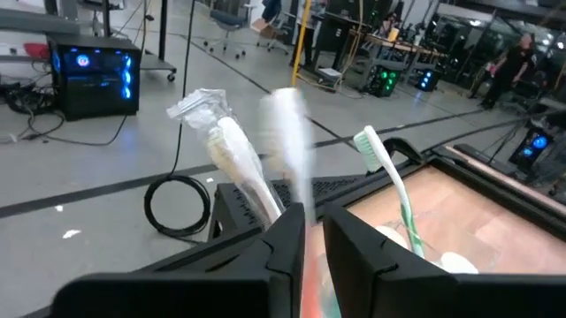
Query: Sideways move to line up with the toothbrush at (368, 142), please.
Result: right: 4.6 cm
Query: Measured only along the gripper's pointing direction, how far away from the fingertips is the toothbrush at (368, 142)?
Result: 9.3 cm
